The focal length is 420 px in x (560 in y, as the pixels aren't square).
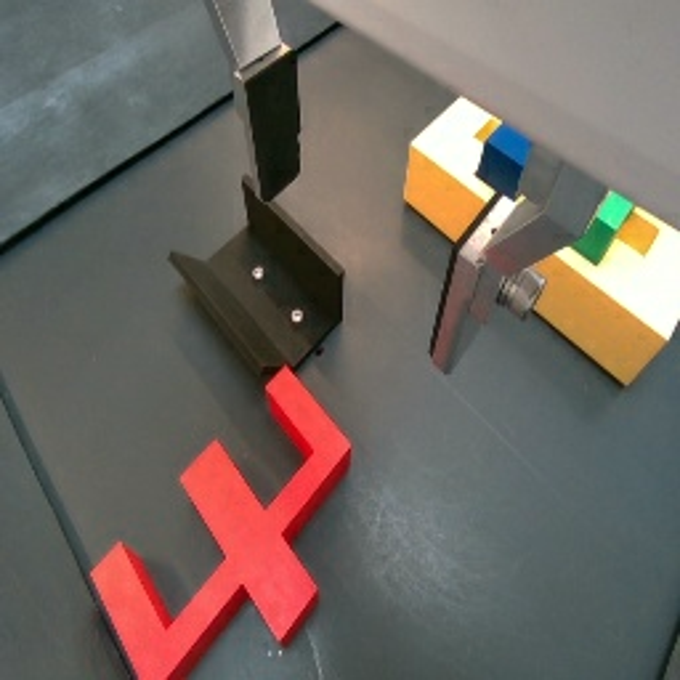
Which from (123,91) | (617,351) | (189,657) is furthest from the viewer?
(123,91)

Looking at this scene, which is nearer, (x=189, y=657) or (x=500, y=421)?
(x=189, y=657)

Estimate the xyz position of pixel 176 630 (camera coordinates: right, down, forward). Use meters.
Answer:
(-0.088, 0.123, 0.231)

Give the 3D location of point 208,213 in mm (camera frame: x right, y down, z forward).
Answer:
(-123, -94, 411)

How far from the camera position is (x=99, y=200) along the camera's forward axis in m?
0.420

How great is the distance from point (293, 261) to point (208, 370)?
0.327 ft

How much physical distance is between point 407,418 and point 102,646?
8.96 inches

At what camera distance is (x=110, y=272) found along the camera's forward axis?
0.380 m

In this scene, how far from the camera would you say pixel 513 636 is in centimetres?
25.6

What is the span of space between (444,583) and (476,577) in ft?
0.071

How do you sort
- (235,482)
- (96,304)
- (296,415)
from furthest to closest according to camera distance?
(96,304)
(296,415)
(235,482)

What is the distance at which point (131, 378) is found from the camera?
0.333m

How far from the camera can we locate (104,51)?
1.380 feet

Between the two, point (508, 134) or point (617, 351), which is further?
point (508, 134)

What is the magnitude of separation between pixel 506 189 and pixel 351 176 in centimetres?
15.9

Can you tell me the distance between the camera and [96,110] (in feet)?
1.369

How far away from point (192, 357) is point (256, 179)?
0.202 meters

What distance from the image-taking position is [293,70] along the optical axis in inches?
6.02

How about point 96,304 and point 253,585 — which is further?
point 96,304

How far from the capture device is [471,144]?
1.226ft

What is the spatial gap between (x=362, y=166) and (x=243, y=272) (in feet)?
0.534

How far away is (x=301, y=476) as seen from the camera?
268mm

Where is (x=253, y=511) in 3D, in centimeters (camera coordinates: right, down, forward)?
(-4.9, 8.1, 25.9)
